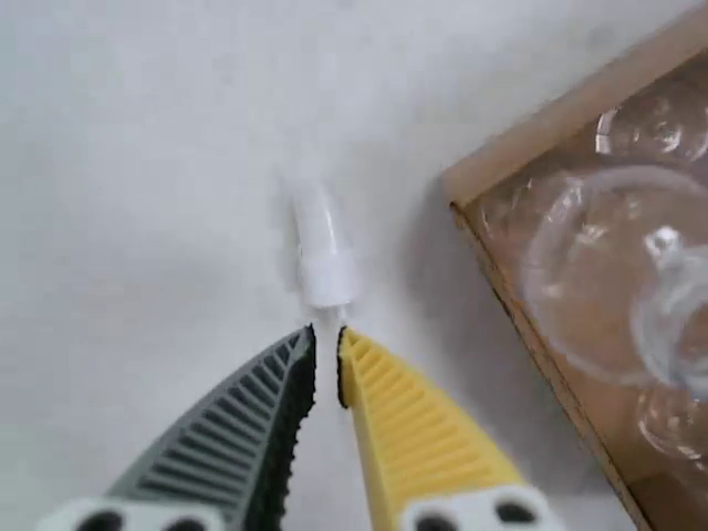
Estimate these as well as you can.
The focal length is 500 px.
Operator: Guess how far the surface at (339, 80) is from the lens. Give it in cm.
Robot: 17.6cm
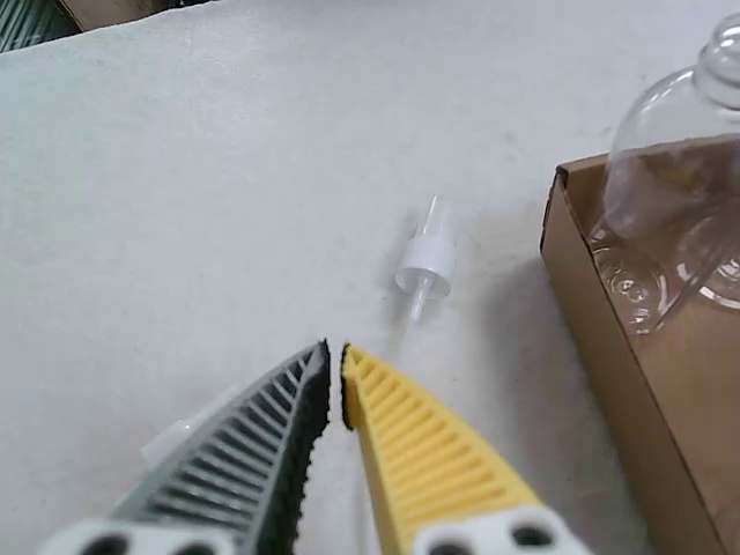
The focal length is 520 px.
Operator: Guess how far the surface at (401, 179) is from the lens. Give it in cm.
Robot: 26.3cm
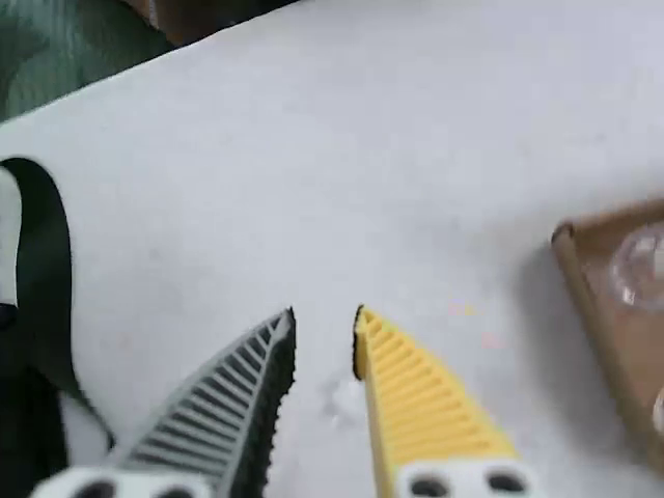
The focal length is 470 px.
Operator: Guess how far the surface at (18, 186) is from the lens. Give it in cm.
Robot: 39.8cm
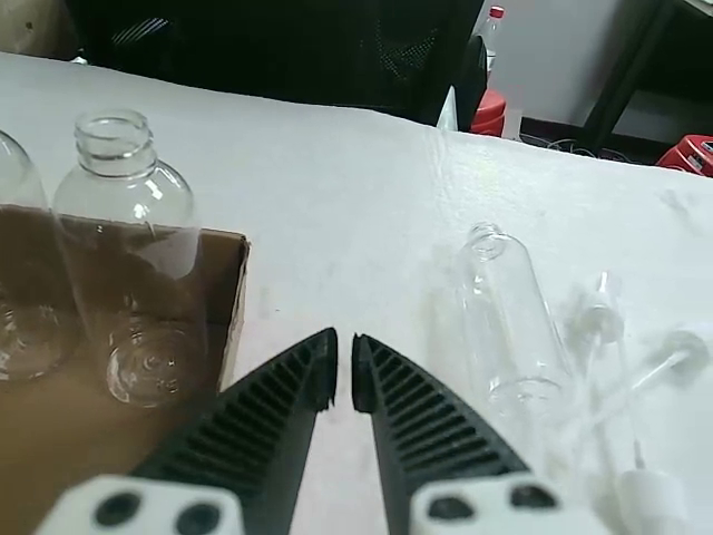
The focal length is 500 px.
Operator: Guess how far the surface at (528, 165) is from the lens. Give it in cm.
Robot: 39.8cm
